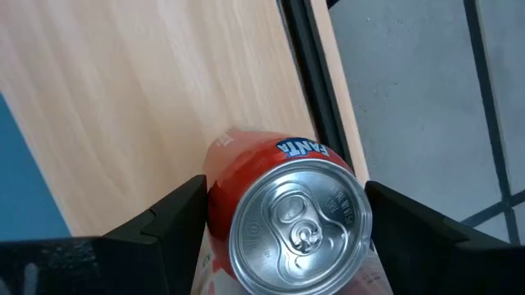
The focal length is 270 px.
1. Could you estimate how far the slim can at 290,212 is from the fingertips of the gripper?
Something like 1.8 cm.
